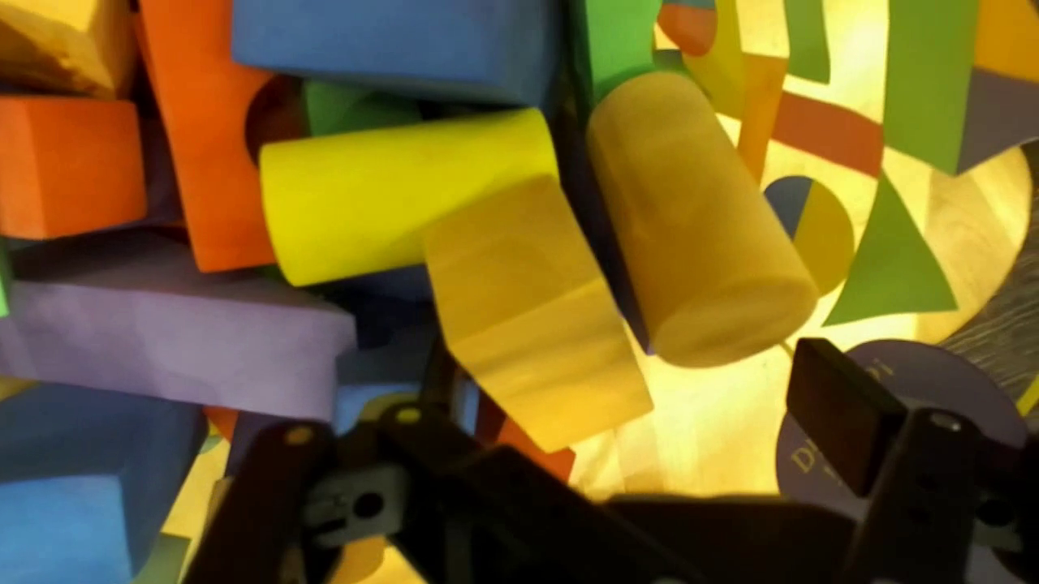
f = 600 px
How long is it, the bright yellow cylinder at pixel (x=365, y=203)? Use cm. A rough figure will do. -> 7
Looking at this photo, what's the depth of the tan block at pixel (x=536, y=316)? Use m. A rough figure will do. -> 0.13
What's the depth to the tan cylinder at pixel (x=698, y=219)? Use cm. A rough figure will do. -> 14
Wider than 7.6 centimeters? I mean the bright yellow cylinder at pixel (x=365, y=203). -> no
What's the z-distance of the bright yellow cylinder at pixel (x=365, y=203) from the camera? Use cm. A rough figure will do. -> 15
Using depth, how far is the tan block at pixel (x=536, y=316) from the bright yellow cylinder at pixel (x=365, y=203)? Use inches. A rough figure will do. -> 2
